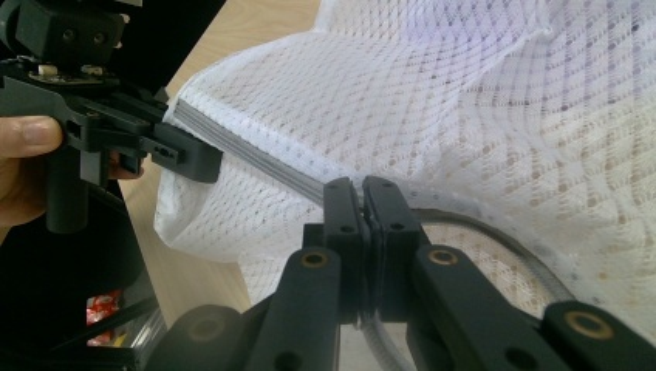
Okay, the point at (276, 19) versus the point at (520, 33): which one's closer to the camera?
the point at (520, 33)
Please give distance of the point at (597, 37) from the strip near (256, 166).
around 13.3cm
How far back from the point at (597, 37) is the point at (200, 153) along the optical axis?
around 3.2cm
Distance between the point at (350, 262) and the point at (110, 110) please
around 13.1cm
